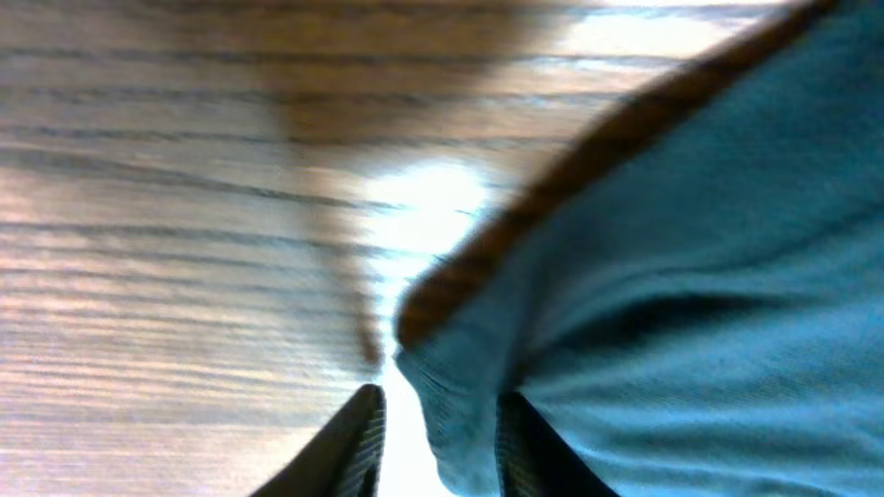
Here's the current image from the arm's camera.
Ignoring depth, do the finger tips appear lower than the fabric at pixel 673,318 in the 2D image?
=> Yes.
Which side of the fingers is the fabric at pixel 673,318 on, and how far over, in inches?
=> That's 1.6in right.
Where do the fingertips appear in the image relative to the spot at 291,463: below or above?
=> In the image, the fingertips are above the spot at 291,463.
